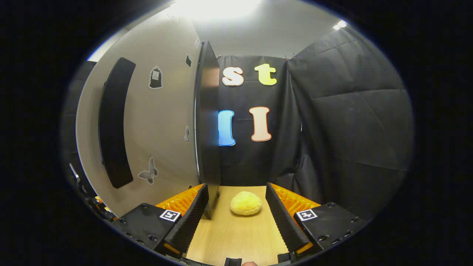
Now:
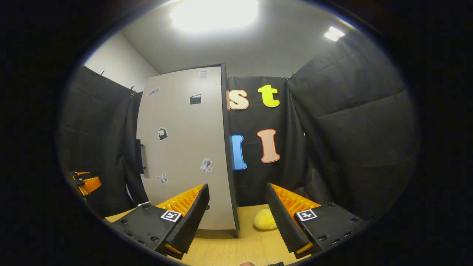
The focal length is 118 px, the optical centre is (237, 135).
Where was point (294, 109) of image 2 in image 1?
[292, 90]
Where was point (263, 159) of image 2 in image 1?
[253, 137]
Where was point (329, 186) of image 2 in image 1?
[320, 176]
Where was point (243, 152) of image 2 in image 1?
[232, 128]
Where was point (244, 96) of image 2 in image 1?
[240, 73]
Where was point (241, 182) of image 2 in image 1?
[227, 159]
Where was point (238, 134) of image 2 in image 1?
[228, 109]
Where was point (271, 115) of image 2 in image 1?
[266, 93]
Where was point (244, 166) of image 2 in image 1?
[232, 142]
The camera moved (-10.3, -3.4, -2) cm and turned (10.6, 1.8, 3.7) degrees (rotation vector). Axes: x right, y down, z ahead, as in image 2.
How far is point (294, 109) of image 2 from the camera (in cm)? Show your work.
Same point in image 1: (292, 90)
Lens distortion: too large to triangulate
Depth by eye ≈ 93.4 cm
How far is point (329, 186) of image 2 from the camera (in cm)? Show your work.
Same point in image 1: (320, 176)
Lens distortion: too large to triangulate
Depth by eye ≈ 55.5 cm
